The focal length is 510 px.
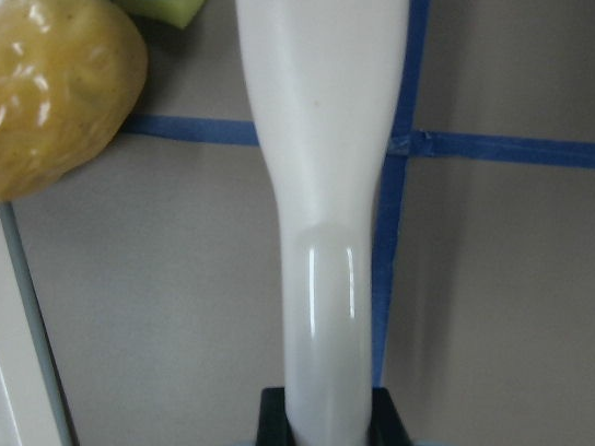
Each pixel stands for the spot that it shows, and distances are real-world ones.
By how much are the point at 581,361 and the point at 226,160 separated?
0.569 feet

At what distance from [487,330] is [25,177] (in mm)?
191

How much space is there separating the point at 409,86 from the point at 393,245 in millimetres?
65

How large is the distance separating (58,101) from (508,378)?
0.680 feet

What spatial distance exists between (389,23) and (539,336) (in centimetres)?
16.3

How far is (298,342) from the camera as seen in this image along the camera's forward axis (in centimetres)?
12.0

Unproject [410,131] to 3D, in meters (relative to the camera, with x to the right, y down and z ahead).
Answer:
(0.046, -0.037, 0.208)

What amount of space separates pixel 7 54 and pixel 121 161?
66 millimetres

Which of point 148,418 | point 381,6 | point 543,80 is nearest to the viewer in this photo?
point 381,6

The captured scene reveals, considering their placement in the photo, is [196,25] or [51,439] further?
[51,439]

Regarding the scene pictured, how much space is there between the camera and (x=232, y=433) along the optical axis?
231 mm

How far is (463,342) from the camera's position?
8.62 inches

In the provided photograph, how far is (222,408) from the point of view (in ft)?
0.752

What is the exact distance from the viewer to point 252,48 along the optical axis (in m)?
0.113

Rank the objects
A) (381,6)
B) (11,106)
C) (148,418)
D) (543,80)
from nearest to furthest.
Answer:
(381,6)
(11,106)
(543,80)
(148,418)

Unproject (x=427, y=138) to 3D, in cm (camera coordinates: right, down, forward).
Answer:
(5.3, -3.4, 20.8)

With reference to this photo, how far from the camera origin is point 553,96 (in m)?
0.203

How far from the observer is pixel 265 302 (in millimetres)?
221

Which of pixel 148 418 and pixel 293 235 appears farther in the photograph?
pixel 148 418

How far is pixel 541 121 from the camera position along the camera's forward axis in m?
0.205

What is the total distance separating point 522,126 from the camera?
206 millimetres

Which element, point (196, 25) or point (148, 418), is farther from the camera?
point (148, 418)

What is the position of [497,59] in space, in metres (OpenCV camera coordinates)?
(0.078, -0.064, 0.203)
